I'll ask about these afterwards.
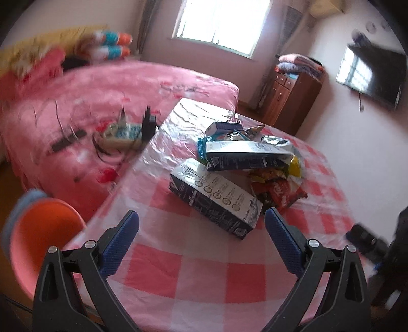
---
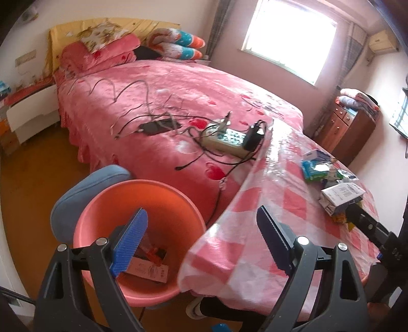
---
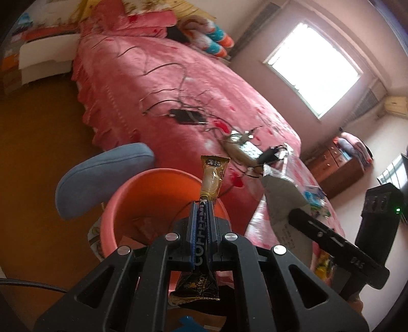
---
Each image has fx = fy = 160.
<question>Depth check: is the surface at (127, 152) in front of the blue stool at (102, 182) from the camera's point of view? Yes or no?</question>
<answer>No.</answer>
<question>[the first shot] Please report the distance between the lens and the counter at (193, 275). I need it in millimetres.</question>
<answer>148 mm.</answer>
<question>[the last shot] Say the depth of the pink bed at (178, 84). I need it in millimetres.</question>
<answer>606 mm.</answer>
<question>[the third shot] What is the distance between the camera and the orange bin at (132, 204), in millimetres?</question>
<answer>254 mm.</answer>
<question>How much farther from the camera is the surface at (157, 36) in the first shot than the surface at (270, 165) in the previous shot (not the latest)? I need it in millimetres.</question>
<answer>1684 mm.</answer>
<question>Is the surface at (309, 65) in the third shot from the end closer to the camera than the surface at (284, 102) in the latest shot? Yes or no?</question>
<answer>Yes.</answer>
